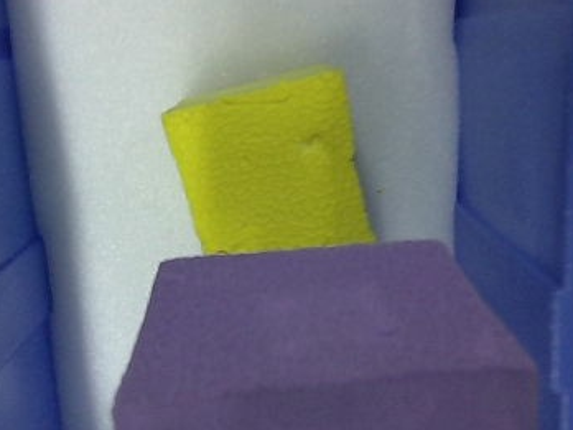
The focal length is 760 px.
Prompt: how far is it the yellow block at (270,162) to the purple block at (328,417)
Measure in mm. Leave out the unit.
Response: 144

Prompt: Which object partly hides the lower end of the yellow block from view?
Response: The purple block

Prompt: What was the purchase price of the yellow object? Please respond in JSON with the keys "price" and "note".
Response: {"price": null, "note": "The price cannot be determined from the photo."}

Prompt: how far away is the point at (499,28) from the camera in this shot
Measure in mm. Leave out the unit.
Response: 245

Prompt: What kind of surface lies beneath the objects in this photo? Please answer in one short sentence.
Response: The objects are over a plain white surface with blue sides to the left and right.

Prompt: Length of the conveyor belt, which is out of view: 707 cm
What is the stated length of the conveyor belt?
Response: 707 cm

